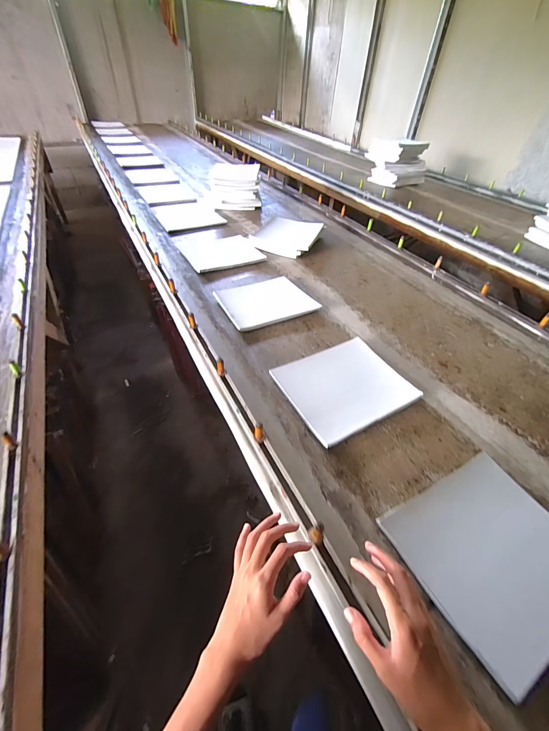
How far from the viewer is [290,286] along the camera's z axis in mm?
1002

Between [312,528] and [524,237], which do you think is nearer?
[312,528]

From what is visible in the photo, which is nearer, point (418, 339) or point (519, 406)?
point (519, 406)

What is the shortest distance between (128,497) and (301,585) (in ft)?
3.674

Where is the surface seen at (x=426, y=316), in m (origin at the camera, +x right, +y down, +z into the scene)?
(0.462, -0.150, 0.940)

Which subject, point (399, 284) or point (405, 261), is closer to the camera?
point (399, 284)

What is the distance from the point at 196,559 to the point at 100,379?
3.746ft

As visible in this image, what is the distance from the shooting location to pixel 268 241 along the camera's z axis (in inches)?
48.40

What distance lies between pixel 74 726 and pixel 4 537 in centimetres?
92.4

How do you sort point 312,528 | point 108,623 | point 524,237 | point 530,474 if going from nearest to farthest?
point 312,528
point 530,474
point 108,623
point 524,237

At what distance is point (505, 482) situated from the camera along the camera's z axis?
546mm

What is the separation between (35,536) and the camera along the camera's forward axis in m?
0.549

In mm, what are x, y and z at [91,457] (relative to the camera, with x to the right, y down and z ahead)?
(-853, 429, 1439)

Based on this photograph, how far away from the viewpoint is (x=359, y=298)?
1.004 meters

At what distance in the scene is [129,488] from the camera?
1246 millimetres

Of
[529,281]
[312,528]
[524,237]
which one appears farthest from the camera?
[524,237]

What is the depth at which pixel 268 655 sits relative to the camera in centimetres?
101.7

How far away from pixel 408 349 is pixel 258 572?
0.679 m

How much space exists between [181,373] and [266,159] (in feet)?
5.796

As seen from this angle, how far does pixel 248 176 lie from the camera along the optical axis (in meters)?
1.475

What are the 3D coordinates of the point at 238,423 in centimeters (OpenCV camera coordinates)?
(-7.3, 11.8, 62.7)

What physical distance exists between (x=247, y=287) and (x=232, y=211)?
75.7 cm

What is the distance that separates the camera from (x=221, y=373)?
26.98 inches
